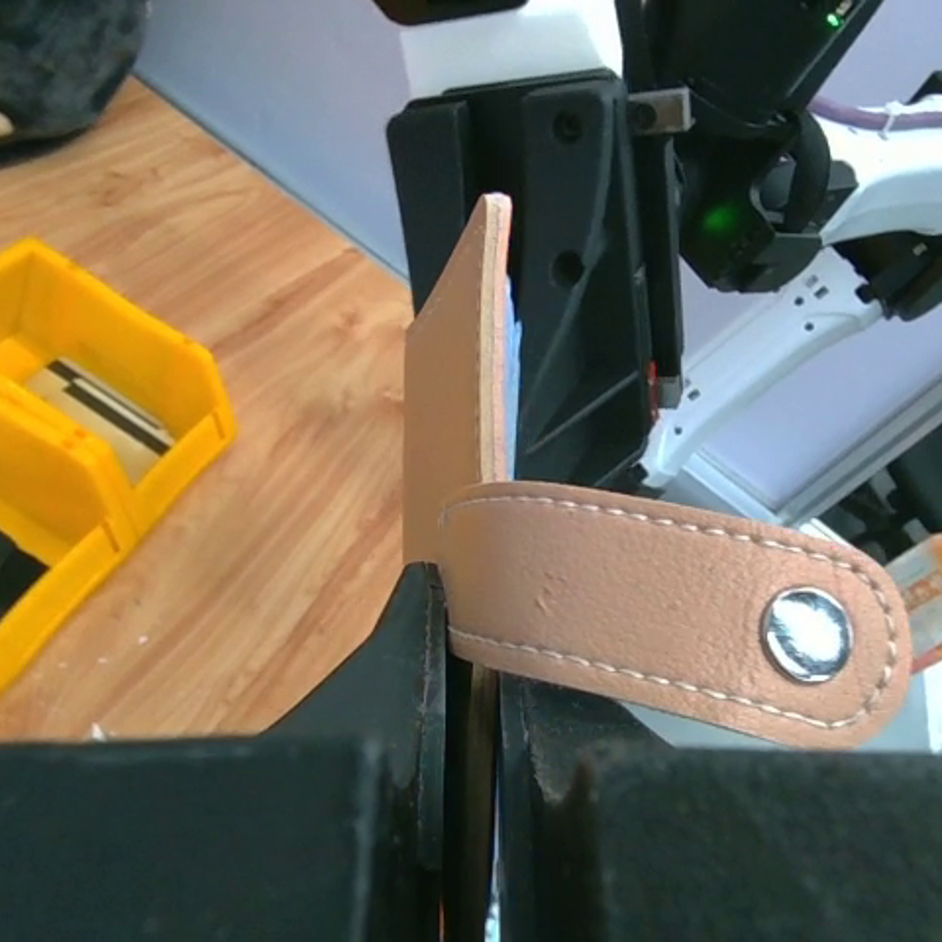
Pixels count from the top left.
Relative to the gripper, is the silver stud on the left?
no
